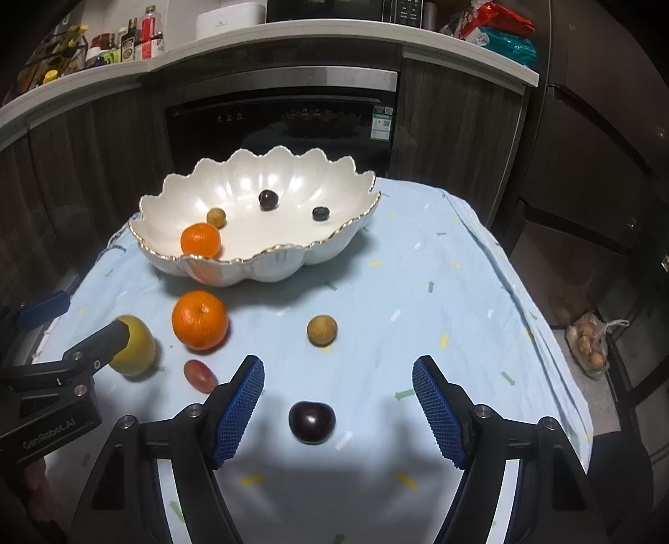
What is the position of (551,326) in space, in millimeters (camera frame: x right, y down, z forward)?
(858, 149, 766)

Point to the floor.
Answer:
(603, 401)

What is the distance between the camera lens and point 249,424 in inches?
5.61

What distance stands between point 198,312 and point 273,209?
20.2 cm

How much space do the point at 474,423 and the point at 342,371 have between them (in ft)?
0.383

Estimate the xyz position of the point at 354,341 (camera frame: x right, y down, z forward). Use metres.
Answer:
(0.012, 0.040, 0.195)

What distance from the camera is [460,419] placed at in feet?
0.230

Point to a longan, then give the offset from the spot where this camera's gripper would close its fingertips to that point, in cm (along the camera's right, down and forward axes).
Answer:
(321, 331), offset (-1.4, -0.6, 5.4)

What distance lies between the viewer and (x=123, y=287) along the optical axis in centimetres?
21.5

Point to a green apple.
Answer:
(139, 348)

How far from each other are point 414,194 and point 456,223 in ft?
0.305

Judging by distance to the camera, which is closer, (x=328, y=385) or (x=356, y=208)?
(x=328, y=385)

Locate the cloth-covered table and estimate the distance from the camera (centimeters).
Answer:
(459, 319), 21.0 centimeters

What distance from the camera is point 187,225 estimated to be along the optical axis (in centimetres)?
28.5

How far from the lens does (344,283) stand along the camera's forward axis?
0.791 feet

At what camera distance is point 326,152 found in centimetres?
54.5

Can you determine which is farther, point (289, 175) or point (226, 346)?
point (289, 175)

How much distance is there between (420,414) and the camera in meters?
0.151

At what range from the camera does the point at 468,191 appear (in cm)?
57.8

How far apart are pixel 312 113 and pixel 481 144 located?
40.8 centimetres

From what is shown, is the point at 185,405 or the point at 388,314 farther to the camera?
the point at 388,314

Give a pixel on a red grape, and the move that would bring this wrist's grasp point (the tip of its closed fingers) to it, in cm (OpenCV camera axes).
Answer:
(200, 375), offset (-9.6, 2.2, 2.1)

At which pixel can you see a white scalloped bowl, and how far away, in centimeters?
(335, 246), 20.6 centimeters
